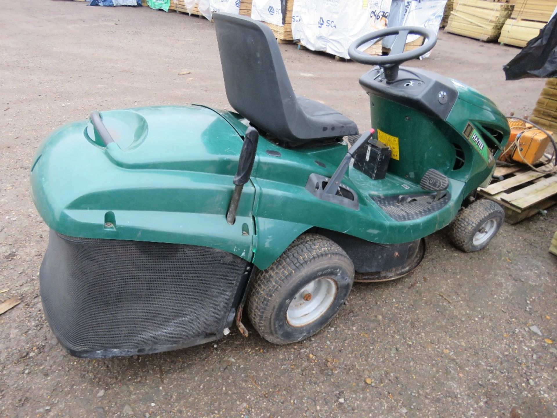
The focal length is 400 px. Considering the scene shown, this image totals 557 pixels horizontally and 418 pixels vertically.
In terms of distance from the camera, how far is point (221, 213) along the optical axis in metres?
1.60

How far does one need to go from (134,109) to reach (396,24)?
8.28 metres

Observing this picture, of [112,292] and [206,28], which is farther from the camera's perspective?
[206,28]

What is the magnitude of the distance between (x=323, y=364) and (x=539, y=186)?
9.00 ft

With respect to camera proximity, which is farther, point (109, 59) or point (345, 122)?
point (109, 59)

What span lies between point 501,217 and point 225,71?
2.30m

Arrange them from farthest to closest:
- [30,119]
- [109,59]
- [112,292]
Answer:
[109,59] > [30,119] > [112,292]

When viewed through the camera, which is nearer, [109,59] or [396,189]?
[396,189]

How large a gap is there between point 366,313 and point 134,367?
131 centimetres

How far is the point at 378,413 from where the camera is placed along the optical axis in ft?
6.06

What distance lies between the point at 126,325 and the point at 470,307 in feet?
6.67

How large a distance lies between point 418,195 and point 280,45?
7.53 metres

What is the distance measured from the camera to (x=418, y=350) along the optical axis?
7.16ft

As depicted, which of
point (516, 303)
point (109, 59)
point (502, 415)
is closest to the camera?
point (502, 415)

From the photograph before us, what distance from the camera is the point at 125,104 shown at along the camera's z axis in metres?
5.01

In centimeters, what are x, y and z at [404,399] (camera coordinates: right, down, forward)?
(61, 92, 192)

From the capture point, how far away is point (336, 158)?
2.08 meters

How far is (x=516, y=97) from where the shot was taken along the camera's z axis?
22.8ft

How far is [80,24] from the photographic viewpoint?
9.48 metres

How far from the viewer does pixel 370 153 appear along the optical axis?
8.73 ft

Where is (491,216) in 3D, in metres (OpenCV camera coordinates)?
(1.53, 0.06, 2.88)

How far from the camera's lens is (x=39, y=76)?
227 inches

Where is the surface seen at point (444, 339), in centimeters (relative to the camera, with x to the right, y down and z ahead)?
(94, 74, 226)
